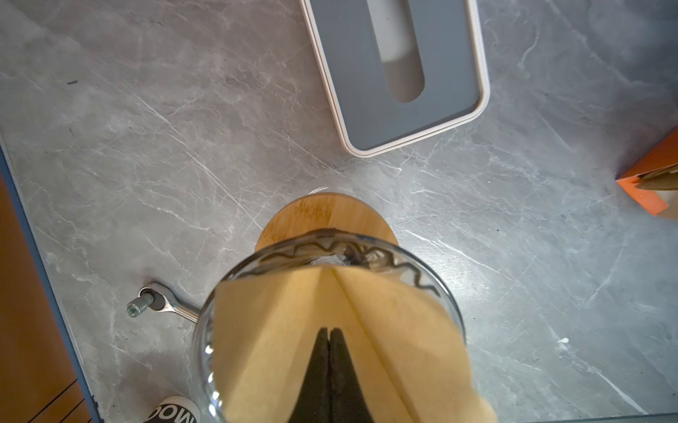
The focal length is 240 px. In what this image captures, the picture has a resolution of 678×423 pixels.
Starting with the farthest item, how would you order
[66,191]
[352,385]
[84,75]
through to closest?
[66,191] → [84,75] → [352,385]

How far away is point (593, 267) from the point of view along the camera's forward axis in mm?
284

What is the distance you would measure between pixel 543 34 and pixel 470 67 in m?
0.124

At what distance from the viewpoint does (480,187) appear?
266 mm

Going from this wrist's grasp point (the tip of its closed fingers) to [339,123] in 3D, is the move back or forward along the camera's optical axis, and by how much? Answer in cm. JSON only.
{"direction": "forward", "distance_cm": 10.4}

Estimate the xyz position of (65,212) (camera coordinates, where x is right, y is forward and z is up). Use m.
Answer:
(-0.310, 0.278, -0.005)

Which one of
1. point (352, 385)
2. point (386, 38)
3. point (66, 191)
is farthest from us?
point (66, 191)

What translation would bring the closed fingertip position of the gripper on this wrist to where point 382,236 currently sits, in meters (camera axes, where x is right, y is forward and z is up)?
(0.034, 0.057, 0.034)

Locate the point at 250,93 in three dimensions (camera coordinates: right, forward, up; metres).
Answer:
(-0.083, 0.249, 0.112)

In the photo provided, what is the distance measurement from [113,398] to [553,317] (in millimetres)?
597

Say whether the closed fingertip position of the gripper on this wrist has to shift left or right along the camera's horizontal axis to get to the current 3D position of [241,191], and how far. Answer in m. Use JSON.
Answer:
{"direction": "left", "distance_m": 0.100}

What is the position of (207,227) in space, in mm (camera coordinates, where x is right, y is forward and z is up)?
(-144, 279, -23)

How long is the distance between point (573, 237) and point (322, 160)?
304 millimetres

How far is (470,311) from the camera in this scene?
297mm

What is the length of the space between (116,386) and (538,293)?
56.8cm

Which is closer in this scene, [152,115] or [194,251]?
[152,115]

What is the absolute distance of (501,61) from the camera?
0.241 metres

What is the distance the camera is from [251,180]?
10.54 inches

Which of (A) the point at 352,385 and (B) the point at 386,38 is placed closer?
(A) the point at 352,385

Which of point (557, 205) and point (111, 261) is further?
point (111, 261)

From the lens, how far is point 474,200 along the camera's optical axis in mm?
269

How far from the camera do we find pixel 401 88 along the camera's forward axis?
19.3 cm

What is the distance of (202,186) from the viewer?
0.885 feet

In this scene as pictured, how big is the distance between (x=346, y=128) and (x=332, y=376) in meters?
0.169

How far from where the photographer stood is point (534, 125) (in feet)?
0.828

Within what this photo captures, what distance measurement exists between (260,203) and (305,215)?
0.140 metres

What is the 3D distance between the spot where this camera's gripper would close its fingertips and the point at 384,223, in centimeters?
7.7
